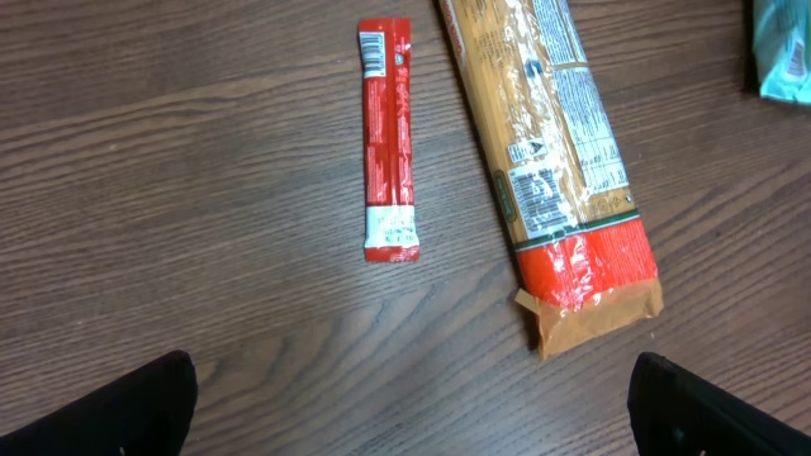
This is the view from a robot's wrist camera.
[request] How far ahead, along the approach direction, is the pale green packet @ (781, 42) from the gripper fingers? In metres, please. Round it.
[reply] 0.26 m ahead.
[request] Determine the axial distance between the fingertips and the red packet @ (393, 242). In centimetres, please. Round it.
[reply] Close to 15 cm.
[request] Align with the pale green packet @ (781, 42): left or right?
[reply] My answer: right.
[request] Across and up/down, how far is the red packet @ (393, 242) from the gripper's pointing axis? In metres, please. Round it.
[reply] Move 0.01 m left and 0.05 m down.
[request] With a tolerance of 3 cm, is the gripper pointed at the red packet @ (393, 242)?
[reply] no
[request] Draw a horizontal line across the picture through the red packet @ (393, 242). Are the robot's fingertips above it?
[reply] No.
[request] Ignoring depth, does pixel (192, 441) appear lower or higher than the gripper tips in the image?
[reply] In the image, pixel (192, 441) appears lower than the gripper tips.
